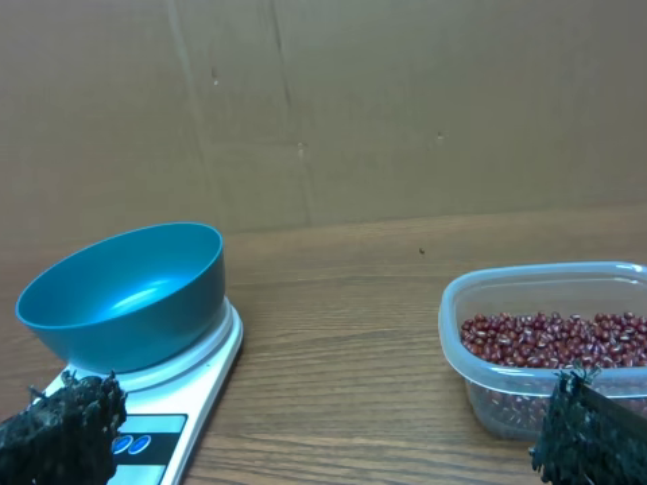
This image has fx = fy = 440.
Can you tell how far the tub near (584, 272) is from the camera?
The depth of the tub near (584, 272) is 12.4 inches.
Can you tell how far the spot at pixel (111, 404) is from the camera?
The depth of the spot at pixel (111, 404) is 3.6 inches.
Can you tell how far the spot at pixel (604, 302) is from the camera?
The depth of the spot at pixel (604, 302) is 12.4 inches.
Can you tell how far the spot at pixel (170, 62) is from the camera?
The depth of the spot at pixel (170, 62) is 23.2 inches.
